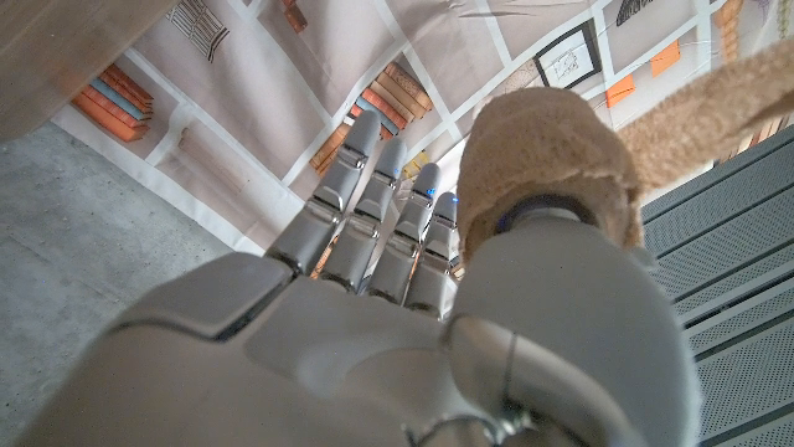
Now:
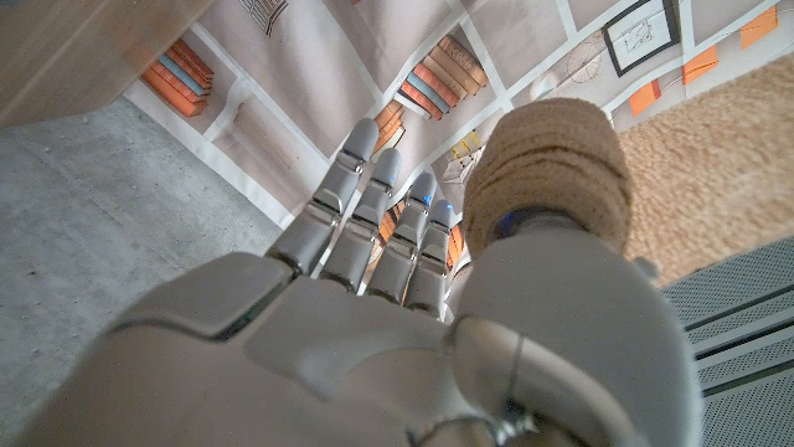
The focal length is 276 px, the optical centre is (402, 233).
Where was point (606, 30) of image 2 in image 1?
[537, 59]
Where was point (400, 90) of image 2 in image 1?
[349, 113]
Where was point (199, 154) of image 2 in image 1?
[141, 179]
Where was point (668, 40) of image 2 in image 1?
[591, 69]
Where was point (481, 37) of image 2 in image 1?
[424, 65]
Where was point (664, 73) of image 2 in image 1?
[590, 98]
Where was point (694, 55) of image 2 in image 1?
[614, 82]
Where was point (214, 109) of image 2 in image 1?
[156, 134]
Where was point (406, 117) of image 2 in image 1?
hidden
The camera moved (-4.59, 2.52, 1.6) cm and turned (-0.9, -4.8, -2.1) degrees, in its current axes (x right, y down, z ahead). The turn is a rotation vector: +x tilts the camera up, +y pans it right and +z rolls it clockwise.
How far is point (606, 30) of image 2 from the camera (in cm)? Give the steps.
In image 1: (537, 59)
Lens distortion: small, but non-square pixels can throw off triangulation
Depth by eye: about 49.5 cm
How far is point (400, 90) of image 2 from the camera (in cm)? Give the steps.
In image 1: (349, 113)
Lens distortion: small, but non-square pixels can throw off triangulation
Depth by eye: about 52.8 cm
